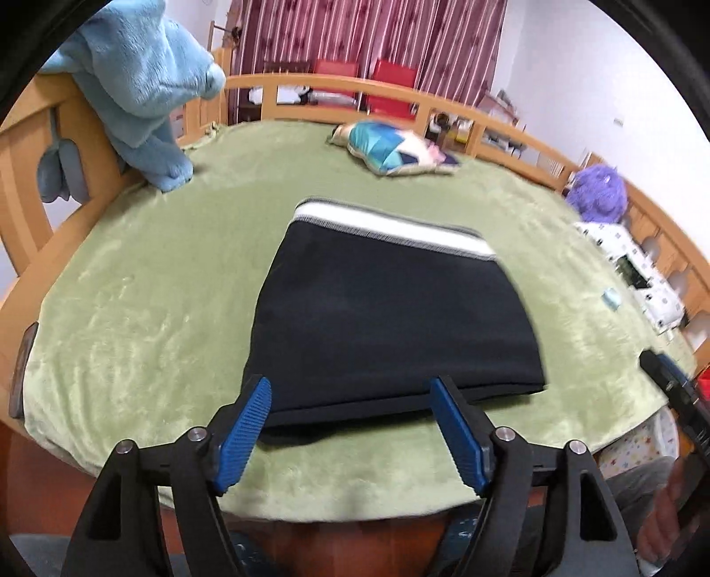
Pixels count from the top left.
> Quick one: depth of pixel (304,387) (cm)? Round it. Digits only.
20
> What is the distance between the camera and pixel (413,207) (cm)? Round it. Digits only.
56
> What's the depth to the patterned pillow at pixel (390,148) (cm)? Round it. Digits only.
64
> What's the distance to the black pants at pixel (390,329) from the camera position (cm)? Round it. Digits only.
26
> How far apart, point to point, are the patterned pillow at pixel (390,148) and the black pants at pixel (390,329) (cm)? Round it. Digits only.
60
> 55 cm — is the green bed cover at pixel (146,310) closer than that to the camera?
Yep.
